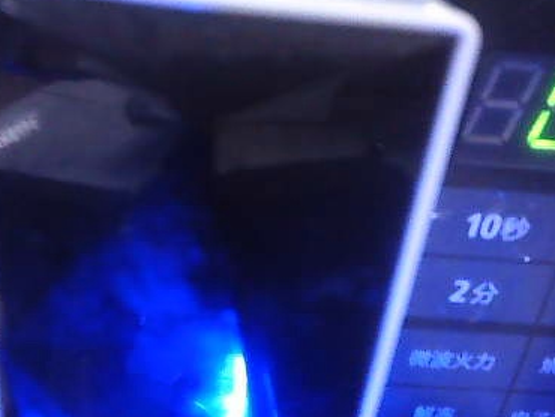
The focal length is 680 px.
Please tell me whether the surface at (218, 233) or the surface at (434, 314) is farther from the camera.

the surface at (434, 314)

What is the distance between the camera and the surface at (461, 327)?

135 mm

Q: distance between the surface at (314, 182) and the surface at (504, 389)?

105 mm

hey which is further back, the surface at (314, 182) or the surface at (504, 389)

the surface at (504, 389)

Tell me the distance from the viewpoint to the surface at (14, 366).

59 mm

